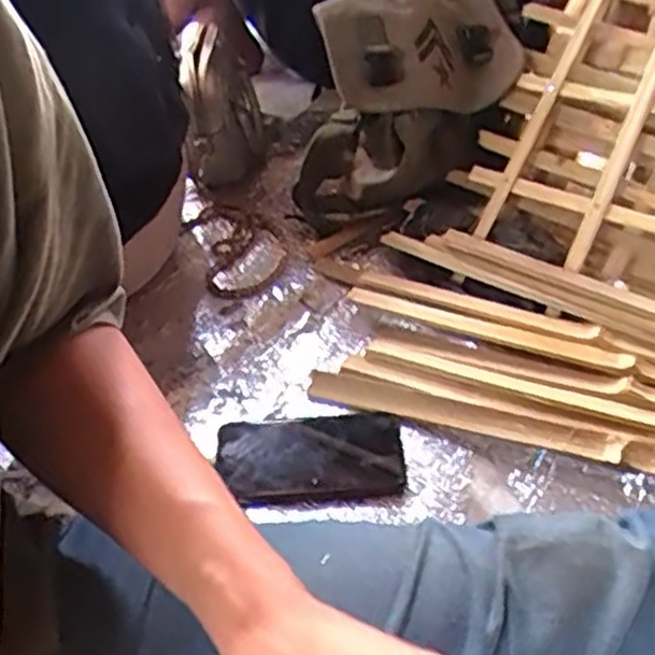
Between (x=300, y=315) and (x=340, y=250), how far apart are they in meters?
0.119

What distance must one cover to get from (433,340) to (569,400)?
0.475 ft

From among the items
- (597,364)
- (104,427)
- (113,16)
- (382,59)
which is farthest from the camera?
(382,59)

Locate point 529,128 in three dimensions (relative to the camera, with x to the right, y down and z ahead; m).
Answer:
(0.226, -0.222, 0.862)

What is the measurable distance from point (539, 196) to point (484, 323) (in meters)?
0.170

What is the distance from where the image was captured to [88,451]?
0.405 metres

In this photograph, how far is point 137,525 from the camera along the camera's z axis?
38.1 cm

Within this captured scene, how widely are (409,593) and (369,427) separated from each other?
262 millimetres

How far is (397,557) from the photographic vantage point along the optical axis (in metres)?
0.455

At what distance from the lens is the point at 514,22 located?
0.909m

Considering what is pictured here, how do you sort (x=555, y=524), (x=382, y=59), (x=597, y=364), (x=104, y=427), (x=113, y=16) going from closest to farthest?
1. (x=104, y=427)
2. (x=555, y=524)
3. (x=113, y=16)
4. (x=597, y=364)
5. (x=382, y=59)

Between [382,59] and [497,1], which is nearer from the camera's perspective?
[382,59]

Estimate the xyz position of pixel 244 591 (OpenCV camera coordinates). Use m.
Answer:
(-0.036, 0.115, 0.345)

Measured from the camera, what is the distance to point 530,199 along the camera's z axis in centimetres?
84.2

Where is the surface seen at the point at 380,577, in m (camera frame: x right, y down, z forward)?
(0.030, 0.141, 0.446)

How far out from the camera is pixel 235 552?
0.361m

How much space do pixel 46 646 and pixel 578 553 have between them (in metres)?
0.291

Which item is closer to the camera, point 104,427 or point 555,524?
point 104,427

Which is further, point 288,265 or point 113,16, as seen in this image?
point 288,265

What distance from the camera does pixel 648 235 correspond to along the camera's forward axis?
0.794 metres

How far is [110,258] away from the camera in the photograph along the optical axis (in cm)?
41.1

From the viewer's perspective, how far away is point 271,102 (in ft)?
3.812

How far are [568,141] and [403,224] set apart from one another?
0.211 m
